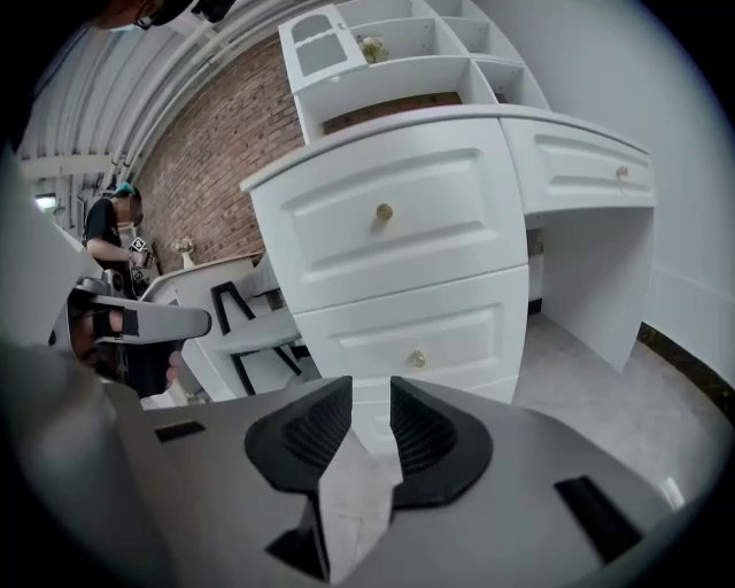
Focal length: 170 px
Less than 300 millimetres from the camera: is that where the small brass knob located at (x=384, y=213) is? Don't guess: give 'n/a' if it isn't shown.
Yes.
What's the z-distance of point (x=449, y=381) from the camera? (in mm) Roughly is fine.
276
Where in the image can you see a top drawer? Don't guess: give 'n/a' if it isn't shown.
(x=448, y=213)
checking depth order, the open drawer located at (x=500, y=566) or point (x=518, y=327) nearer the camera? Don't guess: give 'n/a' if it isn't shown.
n/a
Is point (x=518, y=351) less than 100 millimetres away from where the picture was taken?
No.
